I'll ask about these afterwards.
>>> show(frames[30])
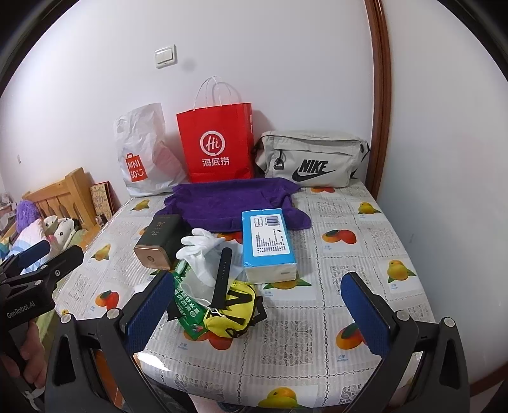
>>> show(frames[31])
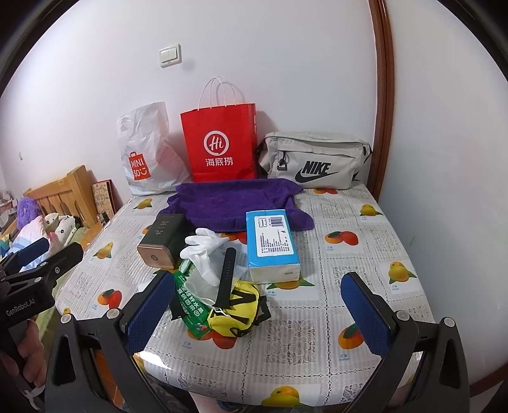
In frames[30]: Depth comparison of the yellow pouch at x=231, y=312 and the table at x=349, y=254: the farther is the table.
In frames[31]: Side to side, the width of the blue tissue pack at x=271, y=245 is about nine centimetres.
